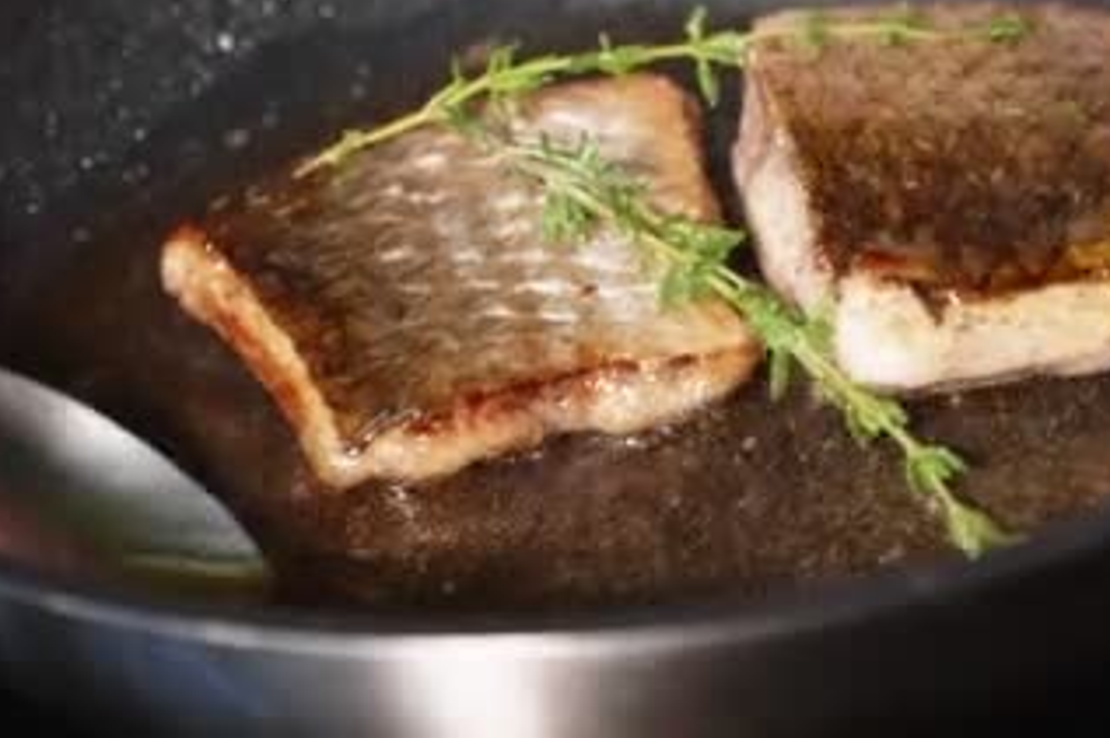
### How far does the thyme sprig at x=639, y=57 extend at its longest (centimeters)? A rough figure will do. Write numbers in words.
ten centimetres

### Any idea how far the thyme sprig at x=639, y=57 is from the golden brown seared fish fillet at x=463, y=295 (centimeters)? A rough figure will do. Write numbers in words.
six centimetres

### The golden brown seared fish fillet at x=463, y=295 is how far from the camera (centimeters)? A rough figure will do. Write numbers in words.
fifty-five centimetres

